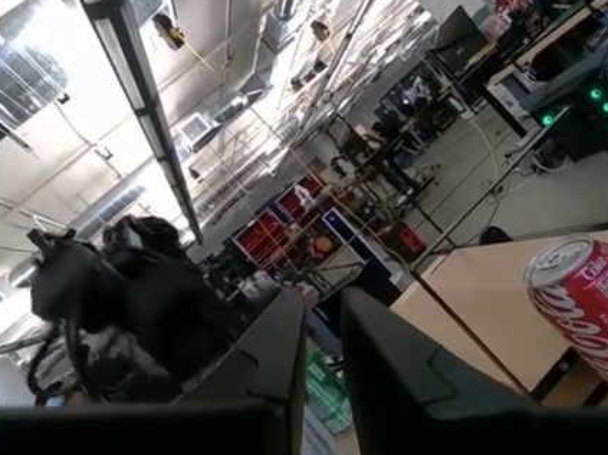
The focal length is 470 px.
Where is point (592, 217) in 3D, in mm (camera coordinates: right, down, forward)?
(1642, -57, 2711)

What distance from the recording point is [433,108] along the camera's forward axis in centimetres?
443.8

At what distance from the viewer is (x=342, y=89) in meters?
4.545

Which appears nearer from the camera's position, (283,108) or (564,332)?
(564,332)

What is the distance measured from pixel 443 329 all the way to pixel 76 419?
0.591 meters

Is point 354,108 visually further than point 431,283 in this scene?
Yes

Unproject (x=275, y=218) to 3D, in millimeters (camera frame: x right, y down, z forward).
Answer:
(-276, -81, 4406)

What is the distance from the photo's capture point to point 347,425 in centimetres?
65.3

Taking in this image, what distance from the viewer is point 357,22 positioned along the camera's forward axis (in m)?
4.439

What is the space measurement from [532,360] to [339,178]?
4.128 m

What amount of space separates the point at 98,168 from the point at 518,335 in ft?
13.942

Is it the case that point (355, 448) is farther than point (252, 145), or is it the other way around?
point (252, 145)

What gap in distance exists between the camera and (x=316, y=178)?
14.735ft

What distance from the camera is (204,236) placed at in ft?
14.697

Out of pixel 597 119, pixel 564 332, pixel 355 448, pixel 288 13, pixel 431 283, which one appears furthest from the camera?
pixel 288 13

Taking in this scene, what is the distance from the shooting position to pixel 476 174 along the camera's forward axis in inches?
162.26

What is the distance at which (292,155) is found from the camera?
454.2cm

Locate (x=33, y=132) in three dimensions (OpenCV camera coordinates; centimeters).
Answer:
(-193.8, -68.0, 323.7)

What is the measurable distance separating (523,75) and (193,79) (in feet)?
9.017

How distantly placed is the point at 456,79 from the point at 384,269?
5.715 feet

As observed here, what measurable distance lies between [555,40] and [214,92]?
9.594ft

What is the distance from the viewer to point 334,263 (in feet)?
13.834

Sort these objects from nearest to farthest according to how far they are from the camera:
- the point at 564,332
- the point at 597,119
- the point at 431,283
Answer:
the point at 564,332, the point at 431,283, the point at 597,119
